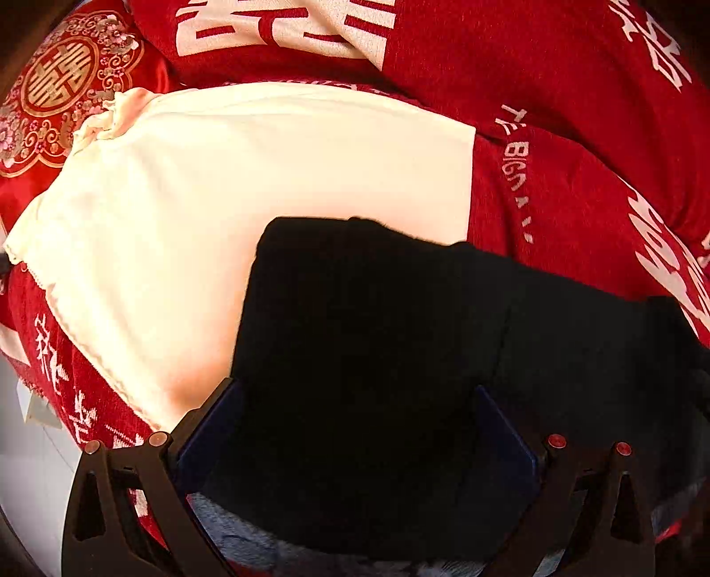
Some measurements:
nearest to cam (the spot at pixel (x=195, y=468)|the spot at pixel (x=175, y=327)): The spot at pixel (x=195, y=468).
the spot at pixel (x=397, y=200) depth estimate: 16.8 cm.
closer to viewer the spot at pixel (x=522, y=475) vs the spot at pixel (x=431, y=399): The spot at pixel (x=522, y=475).
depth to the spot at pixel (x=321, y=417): 11.3 cm.
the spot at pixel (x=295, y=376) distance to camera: 11.9 cm.
